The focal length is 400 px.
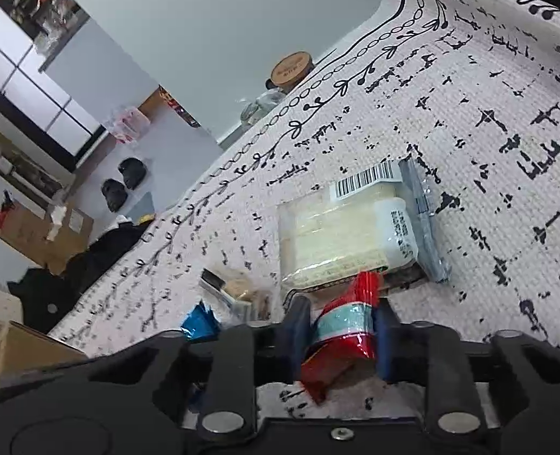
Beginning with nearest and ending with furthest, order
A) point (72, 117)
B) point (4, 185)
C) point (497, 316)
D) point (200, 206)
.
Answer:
point (497, 316) → point (200, 206) → point (4, 185) → point (72, 117)

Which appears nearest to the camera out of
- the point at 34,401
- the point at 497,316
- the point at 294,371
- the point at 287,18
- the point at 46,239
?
the point at 34,401

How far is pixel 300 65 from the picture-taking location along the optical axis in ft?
3.511

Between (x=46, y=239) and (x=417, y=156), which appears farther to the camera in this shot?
(x=46, y=239)

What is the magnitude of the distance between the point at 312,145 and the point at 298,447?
0.222m

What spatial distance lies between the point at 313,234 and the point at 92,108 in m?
2.515

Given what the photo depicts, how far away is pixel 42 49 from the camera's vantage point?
2076 millimetres

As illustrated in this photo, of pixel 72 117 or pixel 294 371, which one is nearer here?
pixel 294 371

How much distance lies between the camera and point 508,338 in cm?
8.0

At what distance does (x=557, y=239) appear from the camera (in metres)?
0.125

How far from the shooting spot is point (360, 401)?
5.99 inches

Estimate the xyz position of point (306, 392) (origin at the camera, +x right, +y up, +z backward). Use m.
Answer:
(0.010, -0.070, -0.160)

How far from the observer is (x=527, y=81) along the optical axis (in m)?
0.159

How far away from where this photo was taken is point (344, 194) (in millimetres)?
183

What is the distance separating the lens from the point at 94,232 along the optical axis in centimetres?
188.6

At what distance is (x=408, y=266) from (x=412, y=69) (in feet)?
0.447

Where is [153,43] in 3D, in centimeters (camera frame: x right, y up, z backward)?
(-40.3, 54.7, -109.8)

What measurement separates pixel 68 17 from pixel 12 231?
1.273 metres

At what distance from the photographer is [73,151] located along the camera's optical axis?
9.557ft

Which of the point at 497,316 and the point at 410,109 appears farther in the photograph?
the point at 410,109

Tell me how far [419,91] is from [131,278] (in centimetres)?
27.9

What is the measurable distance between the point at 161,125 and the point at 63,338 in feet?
6.034

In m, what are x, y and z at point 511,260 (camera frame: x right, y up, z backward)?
(0.089, -0.014, -0.138)
